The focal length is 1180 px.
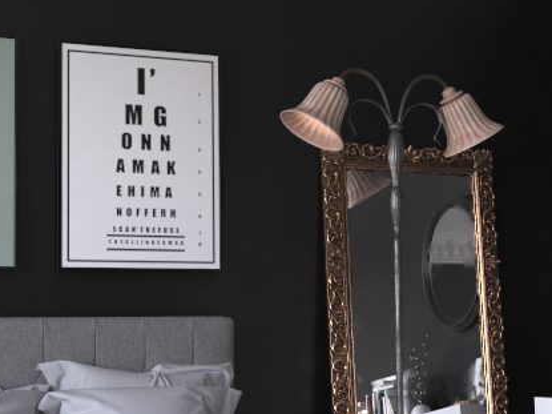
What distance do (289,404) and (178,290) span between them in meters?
0.79

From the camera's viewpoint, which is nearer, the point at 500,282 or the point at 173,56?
the point at 173,56

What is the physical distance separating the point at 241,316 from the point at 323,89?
124cm

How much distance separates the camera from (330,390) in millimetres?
5925

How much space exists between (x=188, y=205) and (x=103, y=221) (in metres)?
0.42

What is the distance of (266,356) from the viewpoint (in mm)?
5832

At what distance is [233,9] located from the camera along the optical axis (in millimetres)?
5982

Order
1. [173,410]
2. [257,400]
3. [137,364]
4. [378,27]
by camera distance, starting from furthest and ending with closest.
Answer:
1. [378,27]
2. [257,400]
3. [137,364]
4. [173,410]

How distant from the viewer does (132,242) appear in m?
5.62

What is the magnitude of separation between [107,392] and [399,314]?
1.36 m

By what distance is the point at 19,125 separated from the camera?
18.3 feet

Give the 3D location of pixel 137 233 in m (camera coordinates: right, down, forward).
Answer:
(-0.65, 0.13, 5.64)

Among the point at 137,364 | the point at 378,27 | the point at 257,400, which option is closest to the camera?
the point at 137,364

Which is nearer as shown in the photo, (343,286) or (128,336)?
(128,336)

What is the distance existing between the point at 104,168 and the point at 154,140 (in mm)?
282

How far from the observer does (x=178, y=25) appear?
19.3 ft

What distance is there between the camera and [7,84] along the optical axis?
5.52 m

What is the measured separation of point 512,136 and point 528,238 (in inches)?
22.4

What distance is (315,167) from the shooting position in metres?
6.04

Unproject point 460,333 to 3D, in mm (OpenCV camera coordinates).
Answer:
(964, 659, 6080)

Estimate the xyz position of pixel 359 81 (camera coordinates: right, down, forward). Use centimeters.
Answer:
(44, -65, 617)

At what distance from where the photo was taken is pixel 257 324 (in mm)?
5837

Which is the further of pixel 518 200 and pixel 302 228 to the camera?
pixel 518 200
